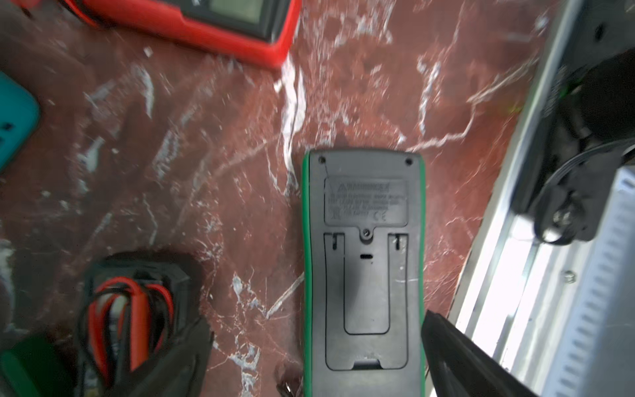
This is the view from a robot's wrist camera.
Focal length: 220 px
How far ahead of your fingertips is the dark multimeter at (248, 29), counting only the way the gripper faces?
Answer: approx. 119 mm
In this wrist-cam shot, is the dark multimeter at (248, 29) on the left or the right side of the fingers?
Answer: left
